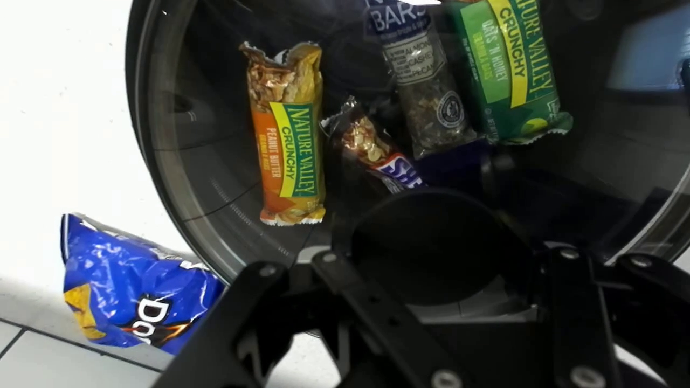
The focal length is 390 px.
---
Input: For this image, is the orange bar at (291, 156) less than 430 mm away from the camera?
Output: yes
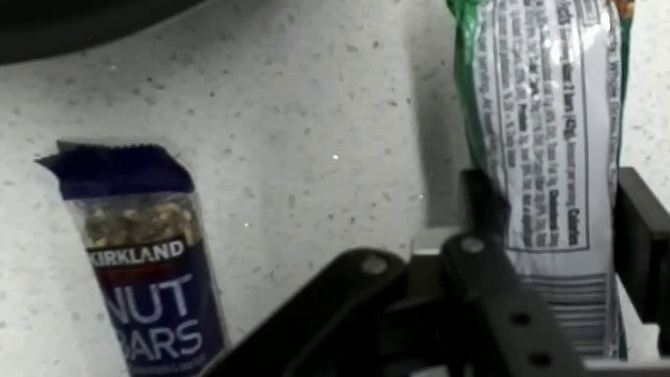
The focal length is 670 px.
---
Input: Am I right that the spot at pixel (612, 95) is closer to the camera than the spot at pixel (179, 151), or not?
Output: yes
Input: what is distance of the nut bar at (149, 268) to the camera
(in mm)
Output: 212 mm
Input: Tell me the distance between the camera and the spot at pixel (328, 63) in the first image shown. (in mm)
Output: 233 mm
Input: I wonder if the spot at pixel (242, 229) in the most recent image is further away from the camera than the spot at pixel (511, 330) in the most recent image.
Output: yes
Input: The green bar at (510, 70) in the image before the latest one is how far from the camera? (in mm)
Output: 205 mm
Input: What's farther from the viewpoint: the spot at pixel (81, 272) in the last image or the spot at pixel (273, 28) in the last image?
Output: the spot at pixel (81, 272) in the last image
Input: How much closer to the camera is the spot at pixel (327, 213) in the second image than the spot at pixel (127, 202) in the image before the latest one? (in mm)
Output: 94 mm
